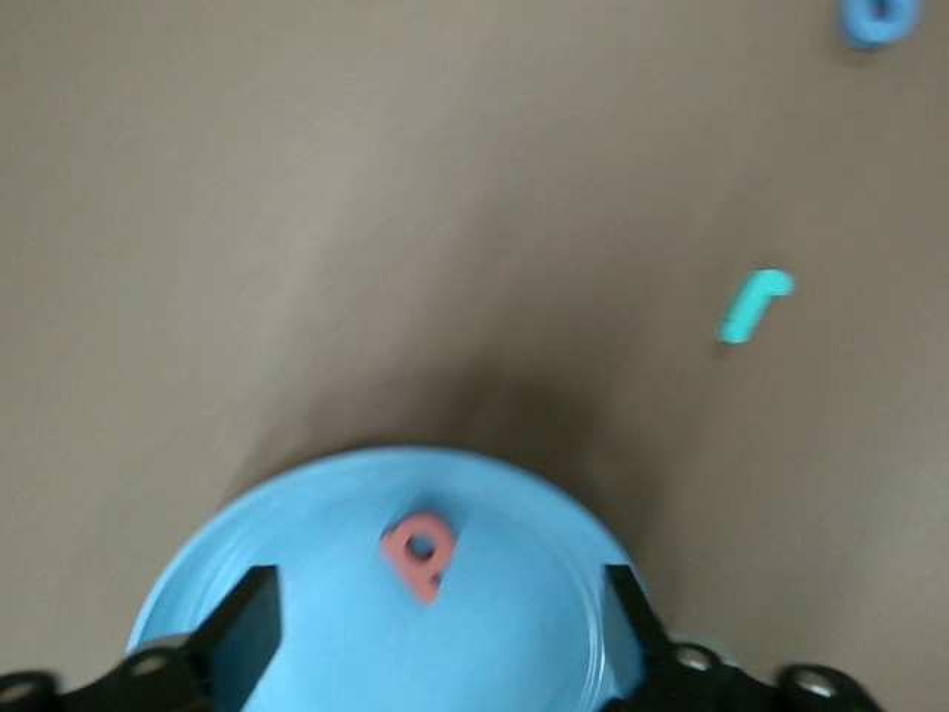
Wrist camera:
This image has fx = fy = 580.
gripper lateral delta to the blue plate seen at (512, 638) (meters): right 0.02
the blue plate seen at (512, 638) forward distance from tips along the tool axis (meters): 0.06
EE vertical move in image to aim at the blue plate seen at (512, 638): down
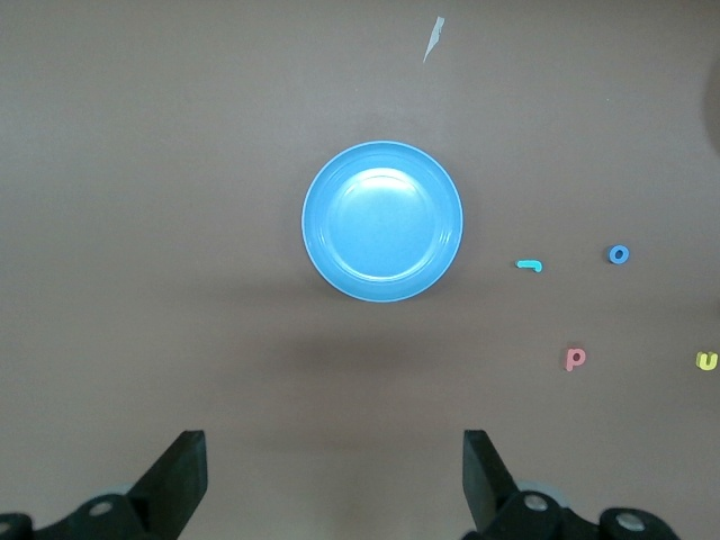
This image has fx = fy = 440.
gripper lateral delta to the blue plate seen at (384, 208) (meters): right 0.04
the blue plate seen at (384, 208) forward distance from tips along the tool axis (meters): 0.39
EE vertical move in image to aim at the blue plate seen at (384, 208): up
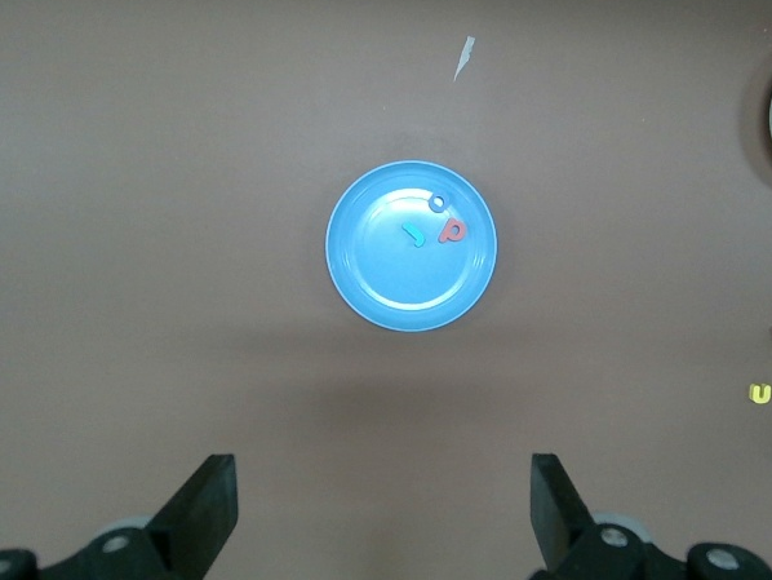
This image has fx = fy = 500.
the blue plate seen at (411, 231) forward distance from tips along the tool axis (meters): 0.43
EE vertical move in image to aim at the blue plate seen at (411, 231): up
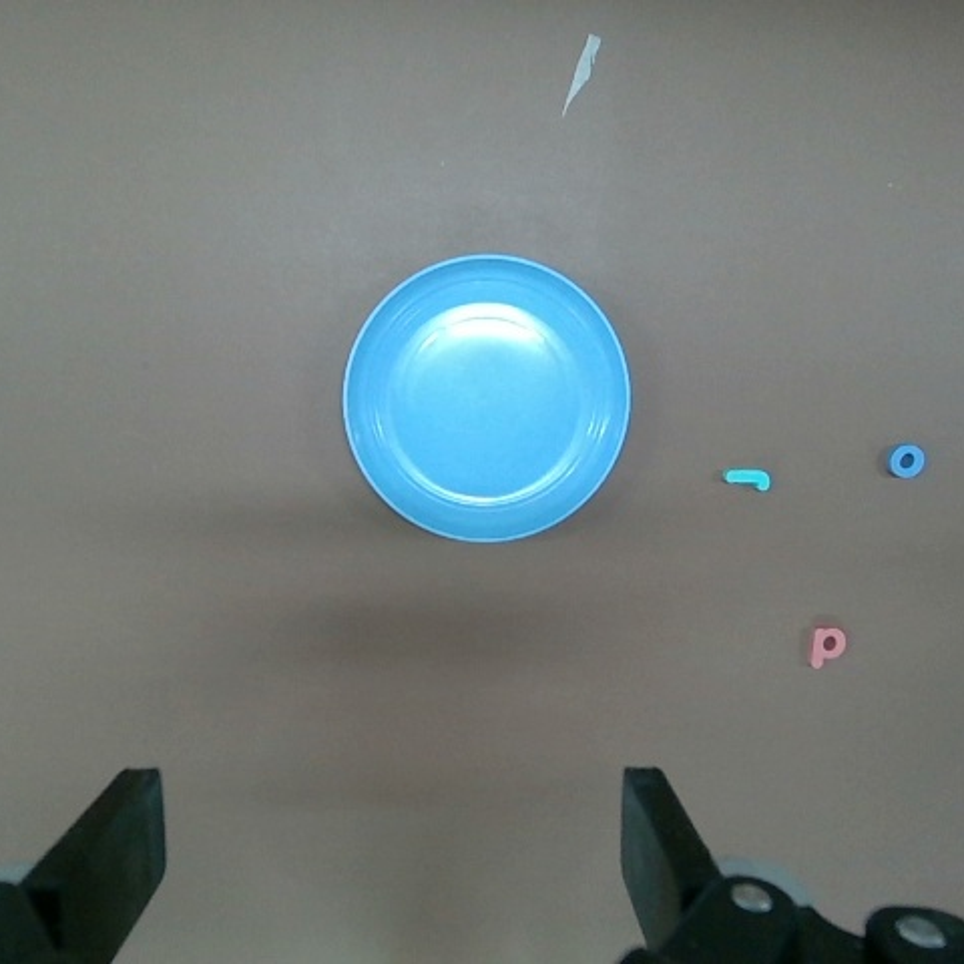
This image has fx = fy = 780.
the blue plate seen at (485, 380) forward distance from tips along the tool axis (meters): 0.39
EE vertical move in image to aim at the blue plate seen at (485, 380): up
